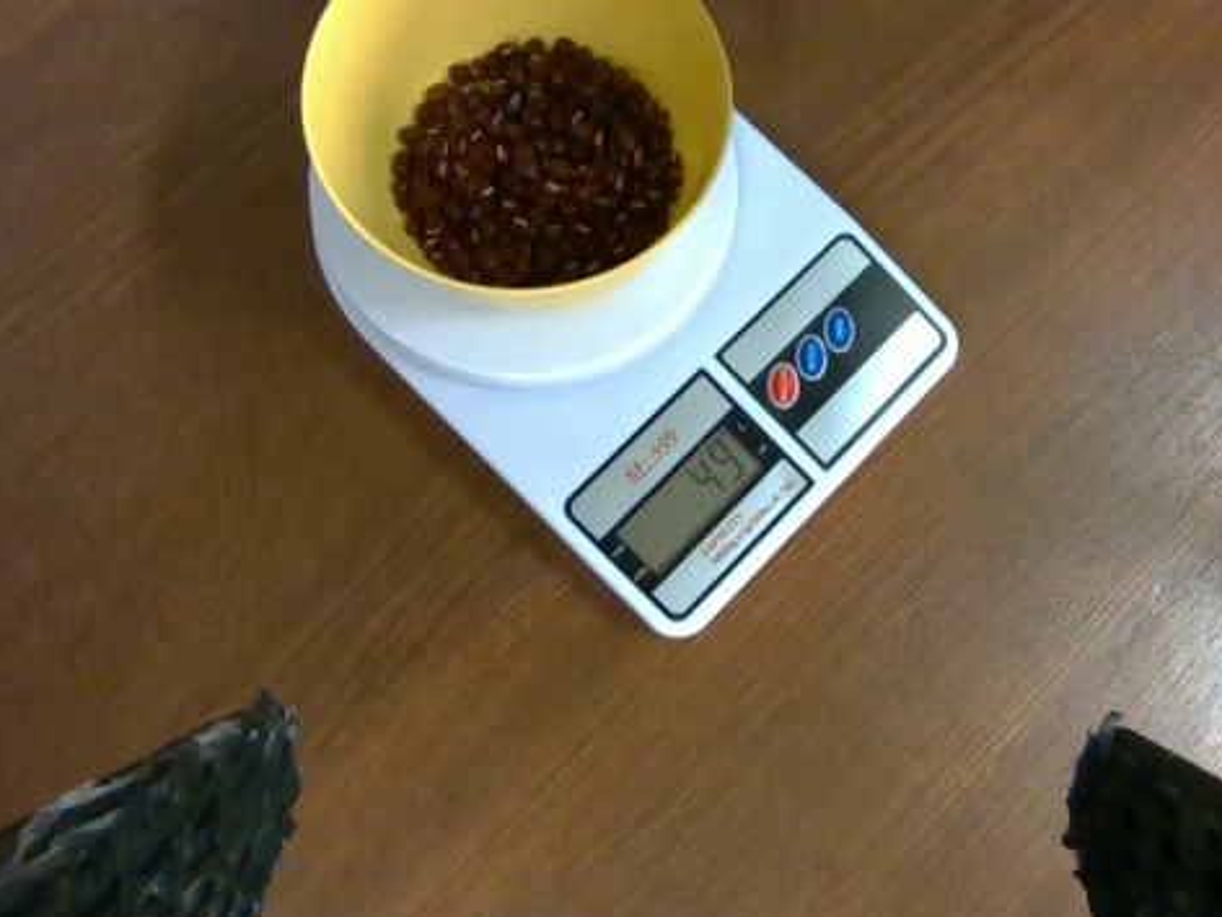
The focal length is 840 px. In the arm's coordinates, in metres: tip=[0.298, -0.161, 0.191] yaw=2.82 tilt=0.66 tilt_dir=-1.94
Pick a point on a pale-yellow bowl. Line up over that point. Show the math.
Pale-yellow bowl: at (389, 42)
Going straight down, the gripper lands at: (671, 679)
Offset right in the image ≈ -0.090 m
Offset up in the image ≈ 0.190 m
Image right, in the arm's axes = (cos(yaw), sin(yaw)) = (cos(2.82), sin(2.82)) = (-0.949, 0.316)
Image up, in the arm's axes = (-sin(yaw), cos(yaw)) = (-0.316, -0.949)
Move = offset right × image right + offset up × image up = -0.090 × (-0.949, 0.316) + 0.190 × (-0.316, -0.949) = (0.025, -0.209) m
New position = tip + move = (0.298, -0.161) + (0.025, -0.209) = (0.323, -0.370) m
Distance to move = √(0.025² + (-0.209)²) = 0.210 m
Lined up before moving (within 0.02 m)? 0.210 ≥ 0.02, so no
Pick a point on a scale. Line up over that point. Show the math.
Scale: at (677, 410)
Going straight down, the gripper lands at: (671, 679)
Offset right in the image ≈ 0.001 m
Offset up in the image ≈ 0.090 m
Image right, in the arm's axes = (cos(yaw), sin(yaw)) = (cos(2.82), sin(2.82)) = (-0.949, 0.316)
Image up, in the arm's axes = (-sin(yaw), cos(yaw)) = (-0.316, -0.949)
Move = offset right × image right + offset up × image up = 0.001 × (-0.949, 0.316) + 0.090 × (-0.316, -0.949) = (-0.029, -0.085) m
New position = tip + move = (0.298, -0.161) + (-0.029, -0.085) = (0.269, -0.246) m
Distance to move = √((-0.029)² + (-0.085)²) = 0.090 m
Lined up before moving (within 0.02 m)? 0.090 ≥ 0.02, so no
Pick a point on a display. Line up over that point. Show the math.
Display: at (715, 475)
Going straight down, the gripper lands at: (671, 679)
Offset right in the image ≈ 0.014 m
Offset up in the image ≈ 0.069 m
Image right, in the arm's axes = (cos(yaw), sin(yaw)) = (cos(2.82), sin(2.82)) = (-0.949, 0.316)
Image up, in the arm's axes = (-sin(yaw), cos(yaw)) = (-0.316, -0.949)
Move = offset right × image right + offset up × image up = 0.014 × (-0.949, 0.316) + 0.069 × (-0.316, -0.949) = (-0.035, -0.061) m
New position = tip + move = (0.298, -0.161) + (-0.035, -0.061) = (0.263, -0.222) m
Distance to move = √((-0.035)² + (-0.061)²) = 0.070 m
Lined up before moving (within 0.02 m)? 0.070 ≥ 0.02, so no
